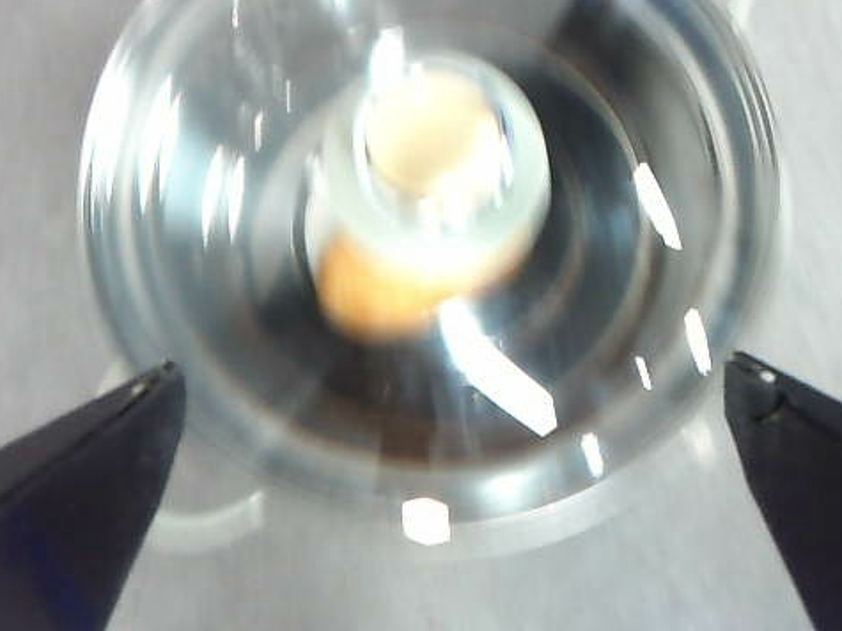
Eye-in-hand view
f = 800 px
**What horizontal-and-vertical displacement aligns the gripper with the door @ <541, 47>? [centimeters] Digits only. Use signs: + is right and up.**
Not found.

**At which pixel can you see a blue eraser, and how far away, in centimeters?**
Blue eraser not visible.

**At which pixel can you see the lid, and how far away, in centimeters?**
<195, 151>, 31.4 cm

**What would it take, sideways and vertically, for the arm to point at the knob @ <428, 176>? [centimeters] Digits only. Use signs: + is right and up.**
(-0.8, 0.3)

